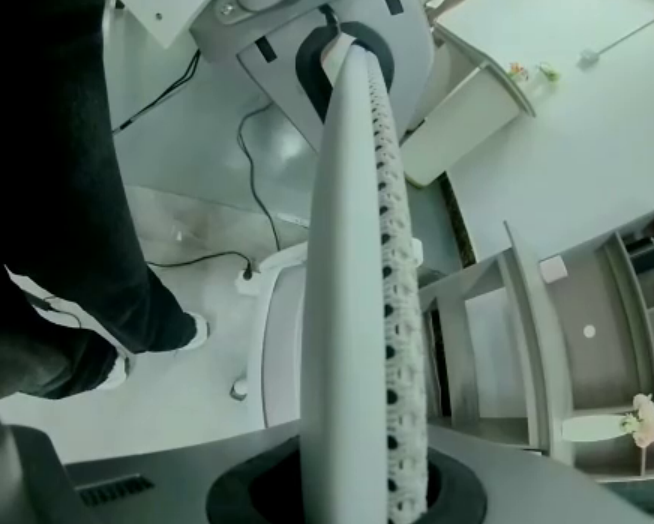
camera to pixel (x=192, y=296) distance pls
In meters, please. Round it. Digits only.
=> 0.75
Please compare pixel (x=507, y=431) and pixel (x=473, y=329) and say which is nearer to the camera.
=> pixel (x=507, y=431)
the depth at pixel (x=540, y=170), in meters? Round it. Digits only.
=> 0.85
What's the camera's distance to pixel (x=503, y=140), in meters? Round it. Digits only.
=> 1.08
